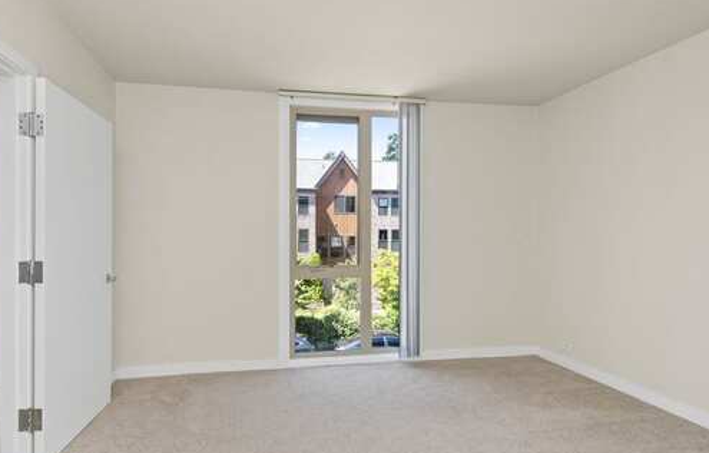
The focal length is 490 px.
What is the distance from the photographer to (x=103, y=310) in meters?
3.18

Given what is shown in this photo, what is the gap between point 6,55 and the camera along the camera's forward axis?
2214 mm

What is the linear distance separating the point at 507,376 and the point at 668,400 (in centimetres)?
113

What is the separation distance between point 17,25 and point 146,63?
4.09ft

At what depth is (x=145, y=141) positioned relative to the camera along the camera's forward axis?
4042 mm

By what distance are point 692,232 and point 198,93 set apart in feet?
12.6

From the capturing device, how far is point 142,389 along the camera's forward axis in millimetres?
3634

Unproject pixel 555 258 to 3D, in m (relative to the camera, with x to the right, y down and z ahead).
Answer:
(1.87, 0.31, 4.64)

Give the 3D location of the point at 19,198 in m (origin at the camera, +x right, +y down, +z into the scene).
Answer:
(-1.65, -0.14, 2.32)

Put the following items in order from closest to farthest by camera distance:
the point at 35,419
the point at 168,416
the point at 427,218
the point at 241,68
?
the point at 35,419 < the point at 168,416 < the point at 241,68 < the point at 427,218

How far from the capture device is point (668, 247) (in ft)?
11.2

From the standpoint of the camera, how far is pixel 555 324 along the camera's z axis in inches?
182

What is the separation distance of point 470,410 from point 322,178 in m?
2.36

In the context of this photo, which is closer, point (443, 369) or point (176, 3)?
point (176, 3)

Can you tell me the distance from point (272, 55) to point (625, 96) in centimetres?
265

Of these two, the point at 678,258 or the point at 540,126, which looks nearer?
the point at 678,258

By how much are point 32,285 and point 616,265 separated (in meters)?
3.96

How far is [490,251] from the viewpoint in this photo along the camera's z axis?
189 inches

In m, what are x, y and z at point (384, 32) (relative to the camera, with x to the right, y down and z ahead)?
(0.18, -1.22, 3.13)

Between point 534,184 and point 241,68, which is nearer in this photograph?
point 241,68

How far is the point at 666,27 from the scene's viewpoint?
124 inches

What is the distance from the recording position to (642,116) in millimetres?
3660

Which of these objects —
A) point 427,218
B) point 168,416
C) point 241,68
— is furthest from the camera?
point 427,218
